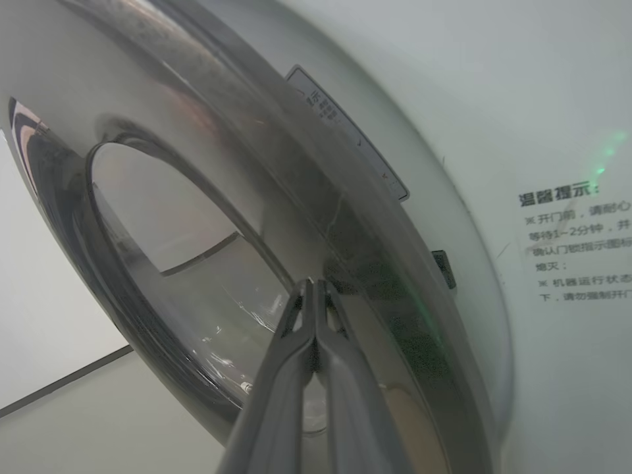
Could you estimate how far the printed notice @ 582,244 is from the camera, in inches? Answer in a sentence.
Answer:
The distance from the camera to the printed notice @ 582,244 is 3.5 in.
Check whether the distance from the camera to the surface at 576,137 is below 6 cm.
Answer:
No.
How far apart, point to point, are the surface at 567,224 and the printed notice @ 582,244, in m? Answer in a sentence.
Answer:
The estimated distance from the printed notice @ 582,244 to the surface at 567,224 is 0.007 m.
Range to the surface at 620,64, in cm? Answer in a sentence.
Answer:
The range from the camera to the surface at 620,64 is 6.9 cm.
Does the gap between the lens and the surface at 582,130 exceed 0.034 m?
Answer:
Yes.
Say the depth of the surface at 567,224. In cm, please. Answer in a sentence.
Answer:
The depth of the surface at 567,224 is 9.0 cm.
